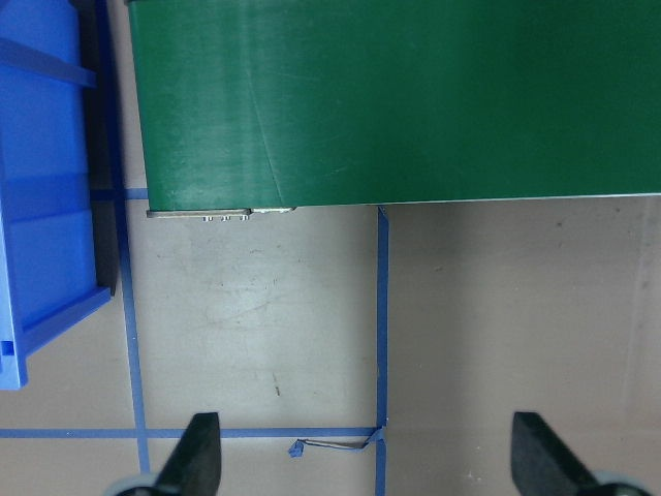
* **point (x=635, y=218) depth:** 43.4 centimeters
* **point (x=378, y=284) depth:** 44.7 centimeters
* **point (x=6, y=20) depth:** 30.2 centimeters
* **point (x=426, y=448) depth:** 47.9 centimeters
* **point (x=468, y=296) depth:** 44.9 centimeters
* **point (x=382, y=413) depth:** 47.2 centimeters
